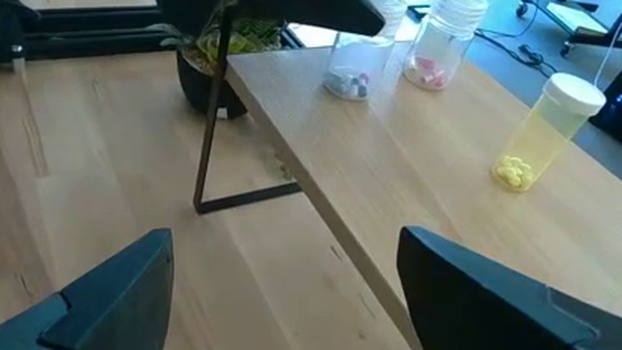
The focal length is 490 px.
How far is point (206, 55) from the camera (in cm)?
44.8
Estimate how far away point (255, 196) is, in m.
0.424
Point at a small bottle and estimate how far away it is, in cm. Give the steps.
Pixel: (572, 100)
Endpoints: (497, 181), (585, 81)
Size in pixels = √((585 - 497)² + (181 - 81)²) = 133 px
True size ≈ 6.5 cm
Distance from the camera = focal length × true size / size in pixels = 490 × 6.5 / 133 = 23.9 cm
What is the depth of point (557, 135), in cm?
24.3
